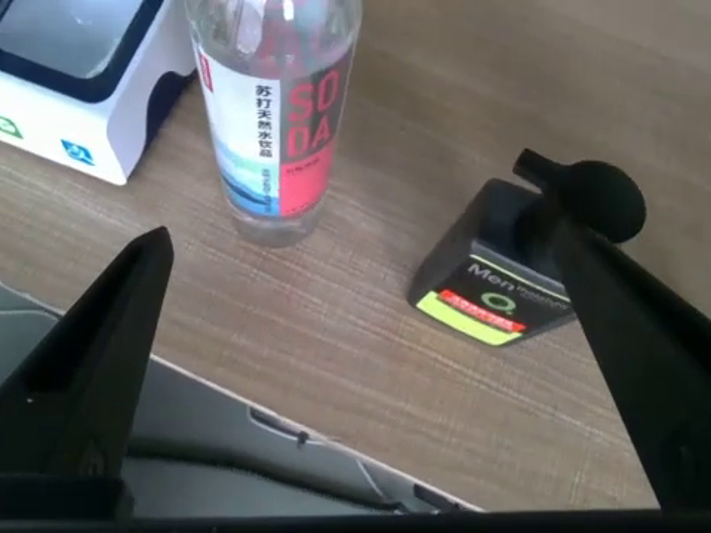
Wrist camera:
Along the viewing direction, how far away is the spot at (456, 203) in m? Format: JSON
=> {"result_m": 0.317}
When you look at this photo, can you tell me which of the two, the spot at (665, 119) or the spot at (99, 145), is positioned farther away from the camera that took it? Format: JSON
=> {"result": "spot at (665, 119)"}
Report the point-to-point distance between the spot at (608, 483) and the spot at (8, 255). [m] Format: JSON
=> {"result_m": 0.361}
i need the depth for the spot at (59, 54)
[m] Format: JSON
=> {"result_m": 0.243}
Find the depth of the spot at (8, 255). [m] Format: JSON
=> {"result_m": 0.261}
